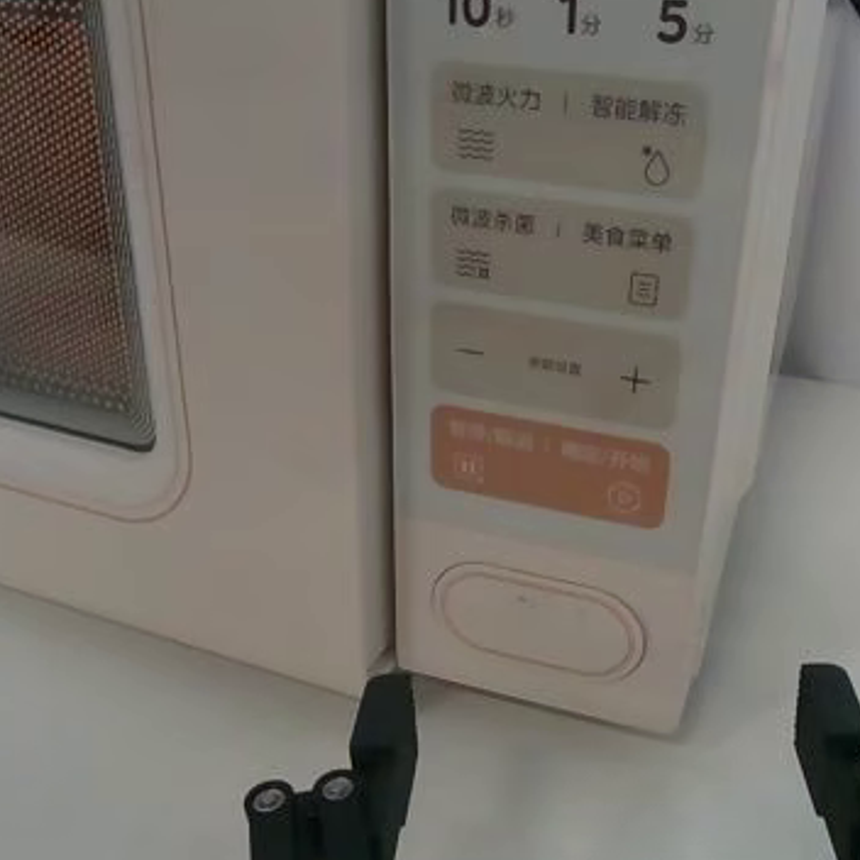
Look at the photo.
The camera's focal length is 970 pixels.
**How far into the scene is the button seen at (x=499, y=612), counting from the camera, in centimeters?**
Roughly 25.5 centimeters

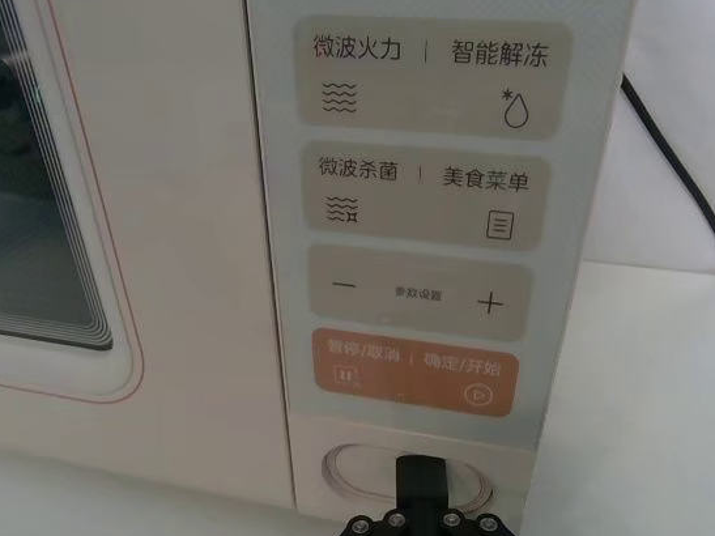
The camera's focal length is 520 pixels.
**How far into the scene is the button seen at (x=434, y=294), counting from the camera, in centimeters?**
Roughly 13.5 centimeters

